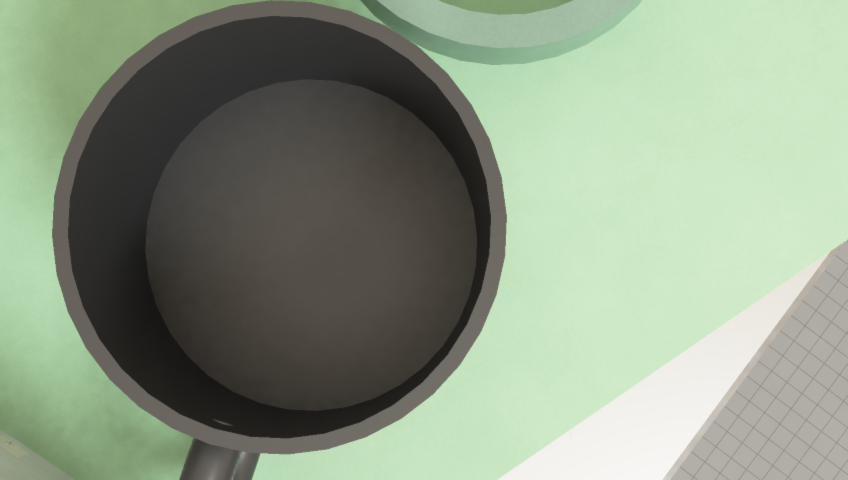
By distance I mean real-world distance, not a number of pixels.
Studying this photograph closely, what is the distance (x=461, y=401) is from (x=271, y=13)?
0.394 ft

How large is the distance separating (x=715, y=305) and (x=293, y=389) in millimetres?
104

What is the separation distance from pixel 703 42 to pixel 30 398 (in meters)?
0.185

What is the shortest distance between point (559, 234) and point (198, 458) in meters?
0.116

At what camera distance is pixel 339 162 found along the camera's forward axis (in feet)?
1.199

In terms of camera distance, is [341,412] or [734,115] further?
[734,115]

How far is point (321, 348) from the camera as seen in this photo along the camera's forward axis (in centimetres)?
36.3

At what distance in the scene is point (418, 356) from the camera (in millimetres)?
363

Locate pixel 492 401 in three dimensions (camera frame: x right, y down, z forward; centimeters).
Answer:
(1.7, 3.9, 36.7)

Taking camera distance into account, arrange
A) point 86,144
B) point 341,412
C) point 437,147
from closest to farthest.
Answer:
point 86,144, point 341,412, point 437,147

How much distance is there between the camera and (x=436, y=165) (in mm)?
365

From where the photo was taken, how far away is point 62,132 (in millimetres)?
370

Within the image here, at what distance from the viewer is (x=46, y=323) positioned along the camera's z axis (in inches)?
14.48

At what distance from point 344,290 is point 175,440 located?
5.5cm

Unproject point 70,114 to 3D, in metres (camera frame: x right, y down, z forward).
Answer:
(-0.086, -0.031, 0.370)

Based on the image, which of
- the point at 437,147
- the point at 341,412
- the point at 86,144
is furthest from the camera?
the point at 437,147

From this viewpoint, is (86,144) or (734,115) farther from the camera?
(734,115)

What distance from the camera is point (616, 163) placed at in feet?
1.212

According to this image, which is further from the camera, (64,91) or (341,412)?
(64,91)

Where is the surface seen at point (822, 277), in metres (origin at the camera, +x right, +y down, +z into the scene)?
(0.269, 0.025, 1.024)

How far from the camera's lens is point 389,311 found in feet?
1.193

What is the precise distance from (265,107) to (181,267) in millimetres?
44

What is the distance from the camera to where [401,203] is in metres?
0.365
